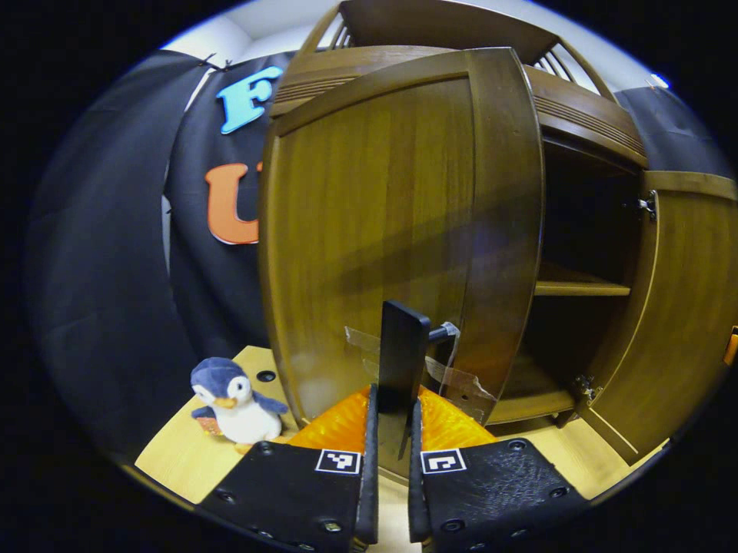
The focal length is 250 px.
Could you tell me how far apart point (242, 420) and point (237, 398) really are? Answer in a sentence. My estimate is 6.3 cm.
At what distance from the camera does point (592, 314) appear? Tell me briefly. 30.7 cm, roughly.
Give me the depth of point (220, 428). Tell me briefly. Looks like 27.6 cm.
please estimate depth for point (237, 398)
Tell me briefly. About 27.8 cm.
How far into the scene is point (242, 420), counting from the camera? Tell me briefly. Around 29.0 cm.
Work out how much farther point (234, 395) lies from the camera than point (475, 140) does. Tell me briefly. By about 17.0 cm.
